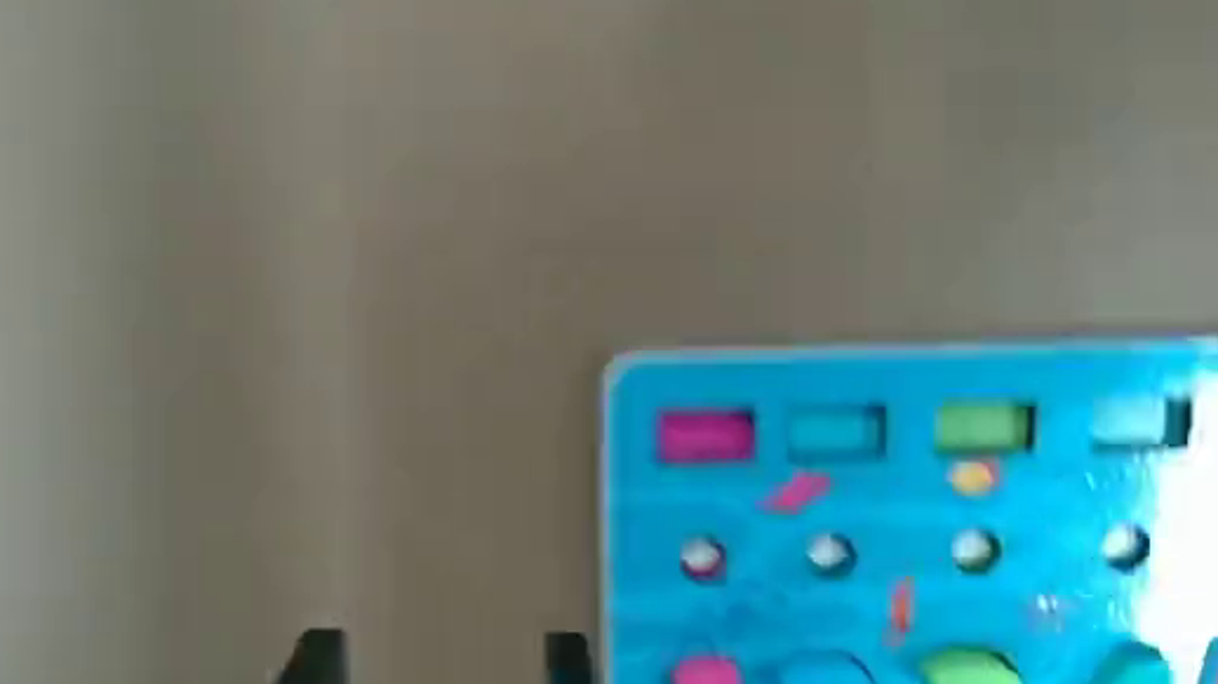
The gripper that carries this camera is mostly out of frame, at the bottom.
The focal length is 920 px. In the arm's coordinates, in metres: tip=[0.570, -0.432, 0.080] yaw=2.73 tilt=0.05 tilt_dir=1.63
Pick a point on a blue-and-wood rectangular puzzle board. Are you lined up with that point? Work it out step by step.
Blue-and-wood rectangular puzzle board: at (939, 574)
Spot straight below the gripper: (462, 521)
Error right in the picture ≈ 0.122 m
Error up in the picture ≈ -0.013 m
Picture right, in the arm's axes = (cos(yaw), sin(yaw)) = (cos(2.73), sin(2.73)) = (-0.916, 0.400)
Picture up, in the arm's axes = (-sin(yaw), cos(yaw)) = (-0.400, -0.916)
Move = error right * picture right + error up * picture up = 0.122 * (-0.916, 0.400) + (-0.013) * (-0.400, -0.916) = (-0.107, 0.061) m
Target = tip + move = (0.570, -0.432) + (-0.107, 0.061) = (0.463, -0.371) m
Distance to move = sqrt((-0.107)^2 + 0.061^2) = 0.123 m
Lined up (within 0.02 m)? 0.123 >= 0.02, so no
